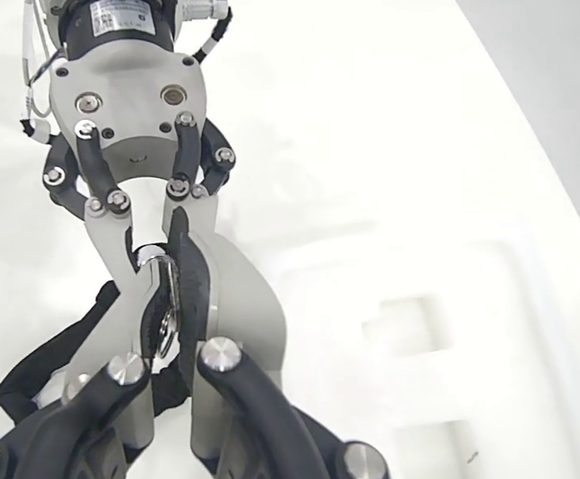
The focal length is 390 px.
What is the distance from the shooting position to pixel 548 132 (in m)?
1.239

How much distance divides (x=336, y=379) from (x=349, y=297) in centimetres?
6.0

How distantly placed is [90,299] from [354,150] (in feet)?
0.916

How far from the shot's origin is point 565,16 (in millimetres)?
1417

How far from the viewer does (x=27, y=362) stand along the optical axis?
269 millimetres

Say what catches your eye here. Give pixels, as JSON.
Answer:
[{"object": "key", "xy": [168, 324]}]

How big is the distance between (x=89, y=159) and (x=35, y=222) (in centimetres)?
23.9

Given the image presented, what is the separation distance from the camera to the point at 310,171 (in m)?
0.376

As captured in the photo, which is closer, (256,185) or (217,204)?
(217,204)

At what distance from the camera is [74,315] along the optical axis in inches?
12.04

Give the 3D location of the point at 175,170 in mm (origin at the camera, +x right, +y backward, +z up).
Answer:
(-51, -165, 30)

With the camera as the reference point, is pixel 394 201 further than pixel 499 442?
Yes

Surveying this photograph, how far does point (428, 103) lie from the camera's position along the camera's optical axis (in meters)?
0.417

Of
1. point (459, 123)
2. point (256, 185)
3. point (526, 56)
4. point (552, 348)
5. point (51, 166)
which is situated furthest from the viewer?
point (526, 56)

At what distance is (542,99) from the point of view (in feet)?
4.200

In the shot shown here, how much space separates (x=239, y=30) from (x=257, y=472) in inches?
17.53

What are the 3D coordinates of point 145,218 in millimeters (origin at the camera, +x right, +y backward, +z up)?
(-136, -343, 19)

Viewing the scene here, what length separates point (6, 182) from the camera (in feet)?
1.115
